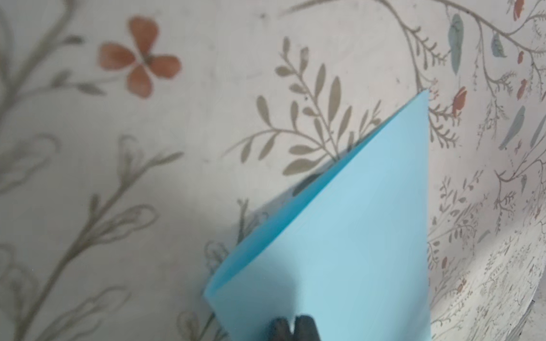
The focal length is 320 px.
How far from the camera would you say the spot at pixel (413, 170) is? The estimated depth of the spot at pixel (413, 170) from the camera is 12.6 cm.
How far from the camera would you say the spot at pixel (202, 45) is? Looking through the camera, the spot at pixel (202, 45) is about 6.1 cm away.
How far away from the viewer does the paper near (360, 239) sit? The range from the camera to the paper near (360, 239) is 11.8 cm.
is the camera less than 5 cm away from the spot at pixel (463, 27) No.
